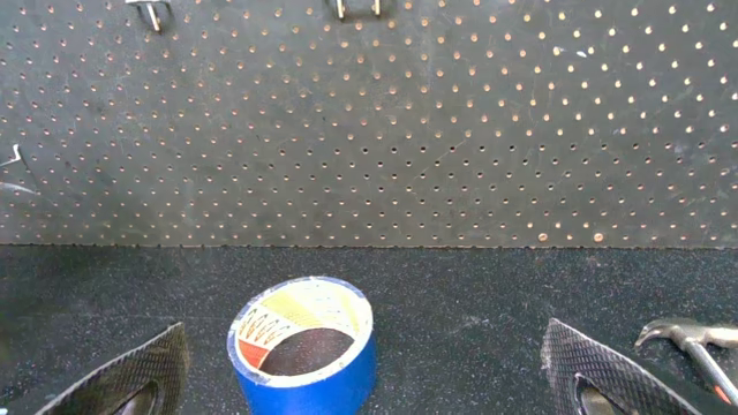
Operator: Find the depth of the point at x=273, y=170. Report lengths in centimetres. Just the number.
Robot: 35.7
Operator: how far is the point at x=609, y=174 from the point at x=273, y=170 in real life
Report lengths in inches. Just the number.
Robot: 11.8
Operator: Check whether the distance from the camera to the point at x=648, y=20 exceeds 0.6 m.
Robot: No
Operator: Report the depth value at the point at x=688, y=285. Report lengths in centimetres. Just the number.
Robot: 31.4
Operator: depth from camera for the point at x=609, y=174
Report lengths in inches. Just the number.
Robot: 12.8
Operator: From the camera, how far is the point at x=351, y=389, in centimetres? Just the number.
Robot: 22.9
